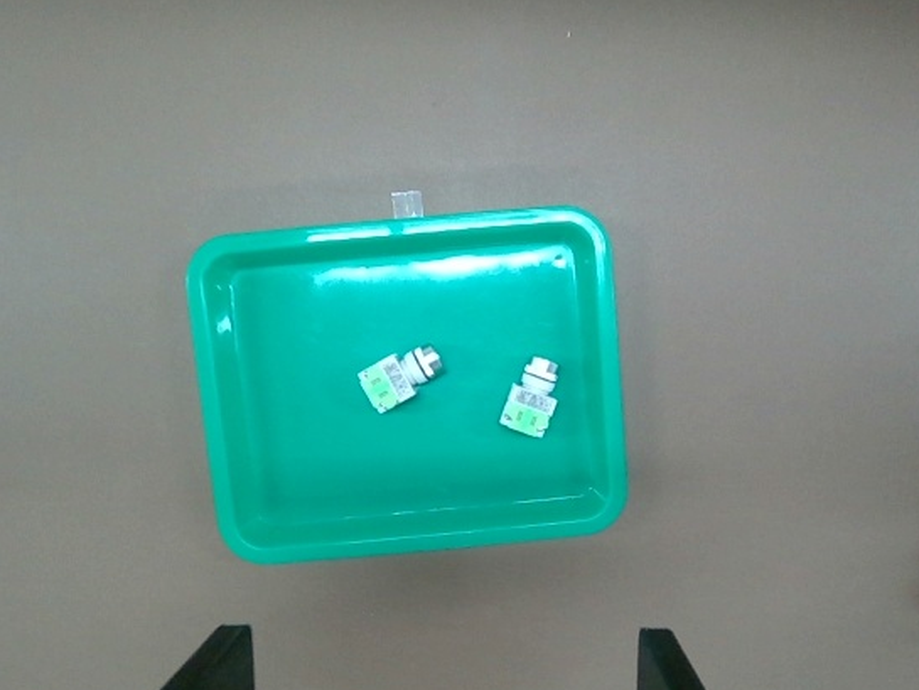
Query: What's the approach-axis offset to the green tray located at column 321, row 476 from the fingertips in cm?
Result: 38.5
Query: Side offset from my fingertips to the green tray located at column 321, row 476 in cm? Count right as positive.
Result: -13.2
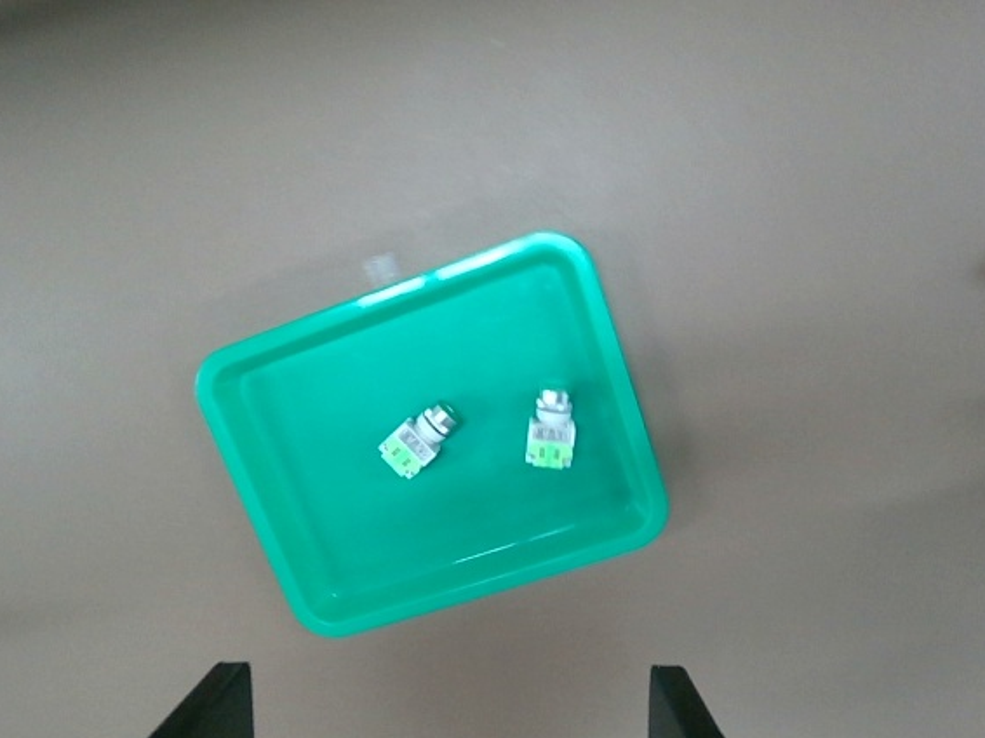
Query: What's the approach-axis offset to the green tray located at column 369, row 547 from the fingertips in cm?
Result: 42.4
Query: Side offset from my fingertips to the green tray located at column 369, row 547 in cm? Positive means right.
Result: -10.2
